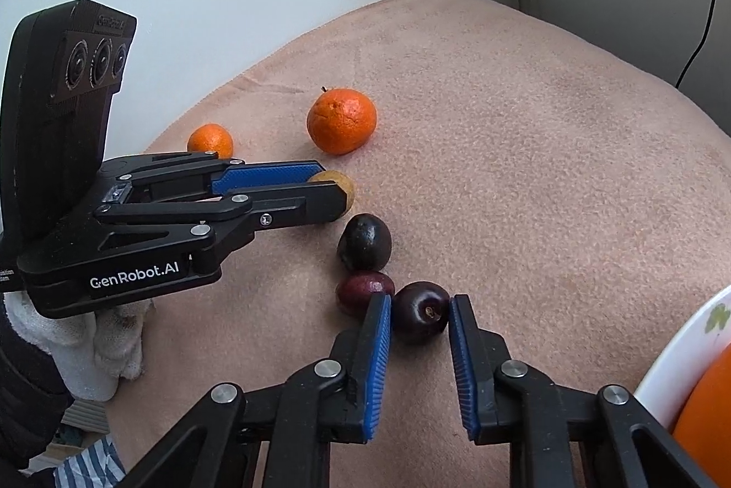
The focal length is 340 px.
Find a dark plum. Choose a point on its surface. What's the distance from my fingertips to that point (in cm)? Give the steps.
Where the fingertips would meet: pixel (417, 312), depth: about 12.9 cm
Dark plum: pixel (420, 306), depth: about 12.2 cm
Ahead = object depth - fingertip depth = 12.2 - 12.9 = -0.7 cm
Right of the fingertips: about 0.1 cm
Down from the fingertips: about -0.4 cm
Straight-line distance = sqrt(ahead^2 + right^2 + down^2) = sqrt((-0.7)^2 + 0.1^2 + (-0.4)^2) = 0.8 cm
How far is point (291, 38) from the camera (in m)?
0.29
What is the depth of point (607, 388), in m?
0.07
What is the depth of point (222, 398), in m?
0.06
